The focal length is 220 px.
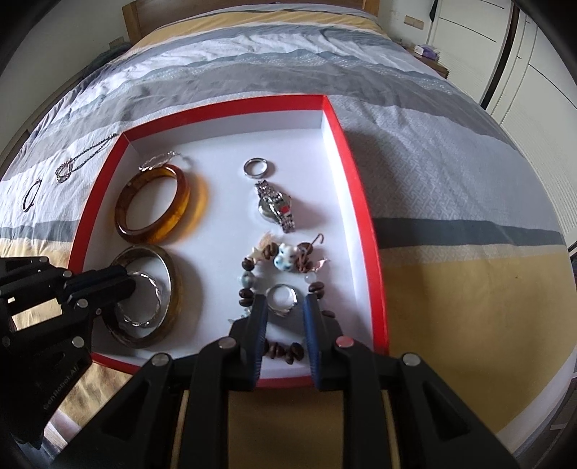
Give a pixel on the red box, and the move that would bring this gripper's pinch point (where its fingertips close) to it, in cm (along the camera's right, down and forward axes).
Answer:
(364, 202), offset (4.1, -5.8, -1.7)

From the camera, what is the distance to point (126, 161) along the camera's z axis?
0.550ft

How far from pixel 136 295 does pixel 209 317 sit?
2.41 inches

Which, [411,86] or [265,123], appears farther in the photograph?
[411,86]

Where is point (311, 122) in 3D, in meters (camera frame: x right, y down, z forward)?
(0.024, -0.111, 0.182)

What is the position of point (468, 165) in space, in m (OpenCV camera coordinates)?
(0.215, -0.091, 0.181)

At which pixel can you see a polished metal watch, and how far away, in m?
(275, 207), 0.139 m

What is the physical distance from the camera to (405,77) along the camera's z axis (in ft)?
1.005

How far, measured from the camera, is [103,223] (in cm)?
14.0

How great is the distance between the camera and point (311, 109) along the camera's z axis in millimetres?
171

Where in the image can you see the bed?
(451, 151)

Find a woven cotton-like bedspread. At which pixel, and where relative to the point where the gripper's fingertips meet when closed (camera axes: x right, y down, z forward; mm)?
[451, 173], offset (169, -108, 43)

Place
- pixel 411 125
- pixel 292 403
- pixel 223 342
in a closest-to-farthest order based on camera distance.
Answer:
pixel 223 342
pixel 292 403
pixel 411 125

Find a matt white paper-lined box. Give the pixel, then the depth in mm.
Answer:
(230, 119), 175 mm

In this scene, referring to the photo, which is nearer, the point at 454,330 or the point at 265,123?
the point at 454,330

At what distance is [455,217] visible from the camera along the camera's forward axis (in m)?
0.149

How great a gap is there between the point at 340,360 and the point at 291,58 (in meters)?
0.469

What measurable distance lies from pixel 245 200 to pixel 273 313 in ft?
0.274

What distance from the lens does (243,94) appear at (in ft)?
0.756

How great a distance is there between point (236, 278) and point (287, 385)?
2.91 inches

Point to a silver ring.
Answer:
(283, 298)

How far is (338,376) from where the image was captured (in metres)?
0.067

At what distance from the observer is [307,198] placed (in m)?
0.159
